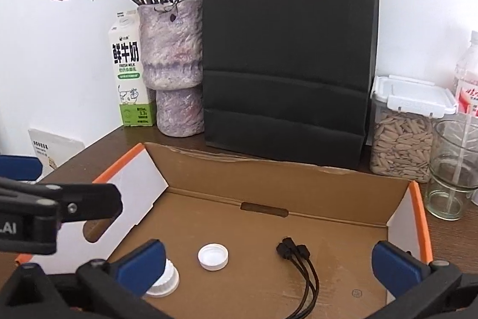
The white bottle cap at 213,257 measures three centimetres across.
